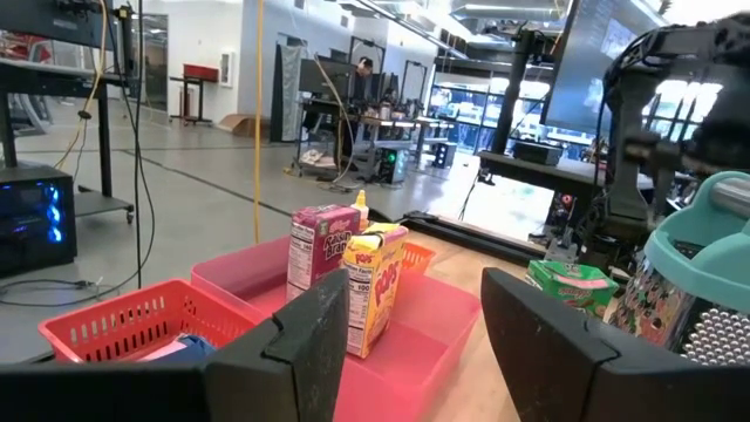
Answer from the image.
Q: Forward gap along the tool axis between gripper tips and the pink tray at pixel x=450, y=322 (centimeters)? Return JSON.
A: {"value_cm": 26.3}
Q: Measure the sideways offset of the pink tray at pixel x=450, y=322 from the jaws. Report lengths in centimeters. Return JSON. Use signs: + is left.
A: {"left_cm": -7.0}
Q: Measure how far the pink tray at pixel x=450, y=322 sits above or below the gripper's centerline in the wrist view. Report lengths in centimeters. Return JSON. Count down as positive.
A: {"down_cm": 20.4}
